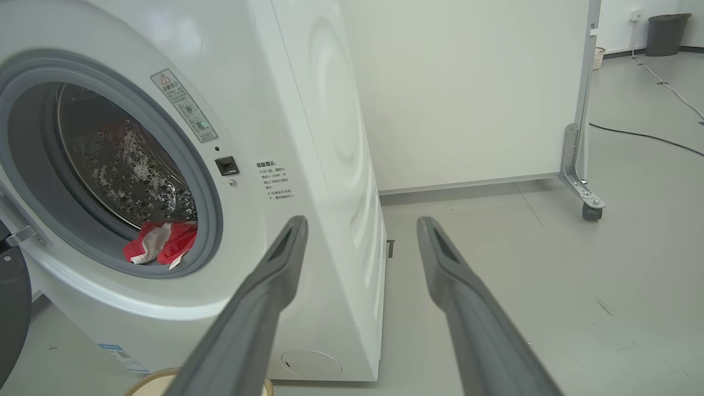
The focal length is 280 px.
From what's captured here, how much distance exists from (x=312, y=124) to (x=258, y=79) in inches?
3.30

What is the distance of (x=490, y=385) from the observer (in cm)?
5.2

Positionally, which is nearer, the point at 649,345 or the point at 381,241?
the point at 649,345

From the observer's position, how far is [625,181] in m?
0.853

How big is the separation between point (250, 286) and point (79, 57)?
353 millimetres

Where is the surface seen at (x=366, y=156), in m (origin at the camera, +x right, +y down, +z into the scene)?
(0.029, -0.101, 0.673)

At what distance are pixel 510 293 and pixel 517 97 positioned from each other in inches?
20.09

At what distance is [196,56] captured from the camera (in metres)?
0.245

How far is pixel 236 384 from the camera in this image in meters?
0.052

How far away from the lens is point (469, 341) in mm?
63

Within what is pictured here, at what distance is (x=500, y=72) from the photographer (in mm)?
739

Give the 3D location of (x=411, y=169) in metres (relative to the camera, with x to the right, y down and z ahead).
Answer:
(0.182, -0.091, 0.897)

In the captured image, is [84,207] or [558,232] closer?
[84,207]

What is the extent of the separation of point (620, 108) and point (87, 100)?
1951mm

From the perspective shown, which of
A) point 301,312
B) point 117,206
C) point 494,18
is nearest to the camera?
point 301,312

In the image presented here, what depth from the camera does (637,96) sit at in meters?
1.436

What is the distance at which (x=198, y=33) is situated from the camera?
0.782ft
